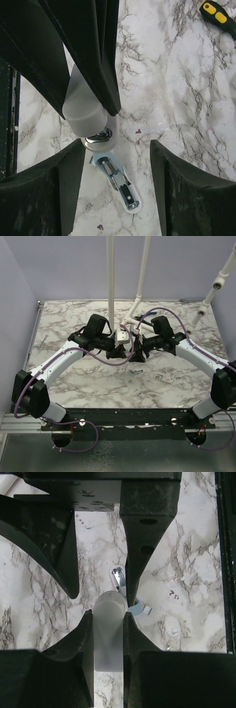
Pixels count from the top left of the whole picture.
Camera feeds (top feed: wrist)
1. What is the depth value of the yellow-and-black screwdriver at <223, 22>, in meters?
0.296 m
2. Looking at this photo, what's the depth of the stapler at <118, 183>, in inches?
10.8 in
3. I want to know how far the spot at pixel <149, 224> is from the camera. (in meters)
0.271 m
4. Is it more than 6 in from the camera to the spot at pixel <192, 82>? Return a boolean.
True
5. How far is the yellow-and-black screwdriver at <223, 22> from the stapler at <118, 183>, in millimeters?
295 mm
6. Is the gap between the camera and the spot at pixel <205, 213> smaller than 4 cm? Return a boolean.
False
